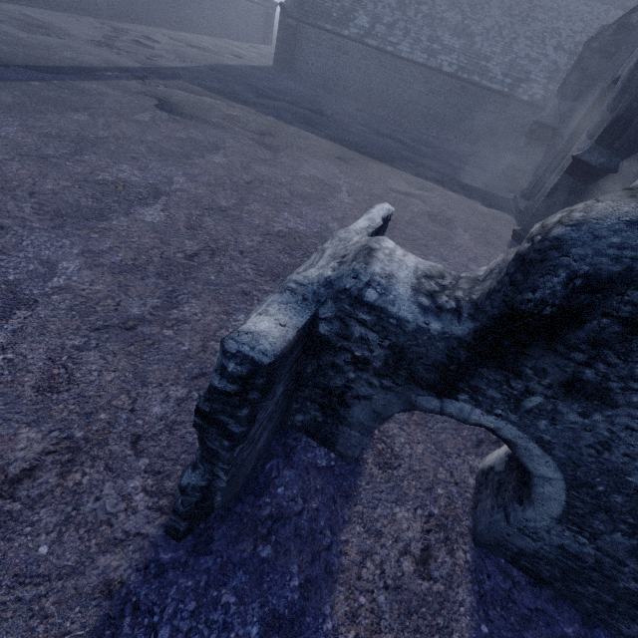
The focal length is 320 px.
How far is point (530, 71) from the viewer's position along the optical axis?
734 inches

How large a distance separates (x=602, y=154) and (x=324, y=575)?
9.87 meters

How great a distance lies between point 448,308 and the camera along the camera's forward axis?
206 cm

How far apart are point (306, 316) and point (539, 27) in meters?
27.7

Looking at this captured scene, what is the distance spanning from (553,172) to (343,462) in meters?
13.6

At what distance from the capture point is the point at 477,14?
19391 millimetres

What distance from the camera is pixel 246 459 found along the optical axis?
2.29 m

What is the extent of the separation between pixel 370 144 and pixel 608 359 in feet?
45.3

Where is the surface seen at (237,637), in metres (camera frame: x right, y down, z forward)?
(-0.54, 2.13, 2.14)

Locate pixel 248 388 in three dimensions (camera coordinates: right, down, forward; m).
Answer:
(-0.40, 0.40, 1.83)

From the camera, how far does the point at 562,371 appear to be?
1.80 meters

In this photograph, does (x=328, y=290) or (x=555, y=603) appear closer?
(x=328, y=290)

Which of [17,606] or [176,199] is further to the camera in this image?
[176,199]

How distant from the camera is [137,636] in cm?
203

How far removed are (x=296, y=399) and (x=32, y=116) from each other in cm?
891

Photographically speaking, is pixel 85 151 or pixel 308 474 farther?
pixel 85 151

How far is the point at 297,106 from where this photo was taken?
587 inches

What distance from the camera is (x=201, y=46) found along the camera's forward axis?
20.5 meters

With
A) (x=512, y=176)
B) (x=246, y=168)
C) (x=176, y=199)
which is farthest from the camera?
(x=512, y=176)

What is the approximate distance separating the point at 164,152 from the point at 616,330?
341 inches

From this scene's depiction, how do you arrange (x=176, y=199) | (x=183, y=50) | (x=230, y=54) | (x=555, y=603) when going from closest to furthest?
(x=555, y=603)
(x=176, y=199)
(x=183, y=50)
(x=230, y=54)

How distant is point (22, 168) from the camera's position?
5.42 meters

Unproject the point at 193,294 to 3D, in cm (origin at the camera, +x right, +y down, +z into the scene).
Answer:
(-170, -33, 433)
